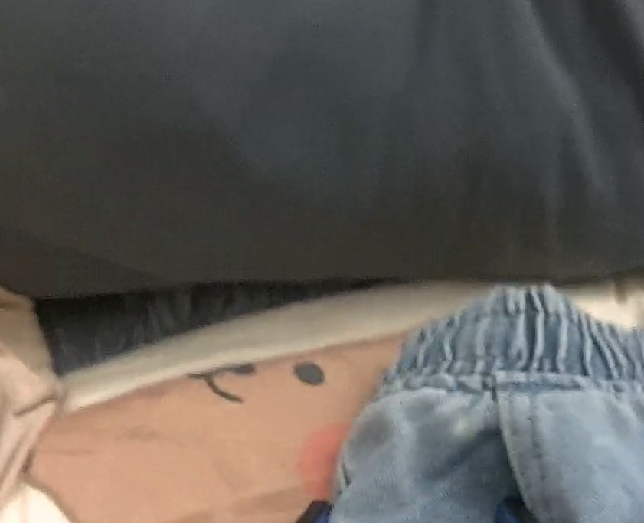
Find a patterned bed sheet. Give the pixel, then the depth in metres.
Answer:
(176, 453), 0.173 metres

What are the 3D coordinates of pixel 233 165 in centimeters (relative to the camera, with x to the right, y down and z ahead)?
(-2.8, -3.0, 17.5)

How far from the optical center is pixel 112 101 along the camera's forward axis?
0.148 metres

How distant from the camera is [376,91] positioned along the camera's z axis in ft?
0.577

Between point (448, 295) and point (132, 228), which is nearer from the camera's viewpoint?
point (132, 228)

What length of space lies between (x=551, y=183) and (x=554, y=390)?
3.80 inches

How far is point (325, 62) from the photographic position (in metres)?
0.165

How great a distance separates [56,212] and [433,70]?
12.8 cm

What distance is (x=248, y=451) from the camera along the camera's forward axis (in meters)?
0.177

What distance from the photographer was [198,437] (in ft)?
0.589

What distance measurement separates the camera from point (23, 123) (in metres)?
0.143

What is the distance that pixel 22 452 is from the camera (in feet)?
0.540

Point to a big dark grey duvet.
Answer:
[384,70]

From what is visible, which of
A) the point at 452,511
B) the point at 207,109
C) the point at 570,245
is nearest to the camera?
the point at 452,511

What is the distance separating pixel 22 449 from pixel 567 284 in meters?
0.256

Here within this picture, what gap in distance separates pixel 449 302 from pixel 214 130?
0.143 metres

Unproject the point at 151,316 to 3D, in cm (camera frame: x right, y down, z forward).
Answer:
(-7.3, 2.1, 23.4)

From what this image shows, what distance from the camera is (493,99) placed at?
0.188 meters

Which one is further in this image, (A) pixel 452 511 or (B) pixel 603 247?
(B) pixel 603 247
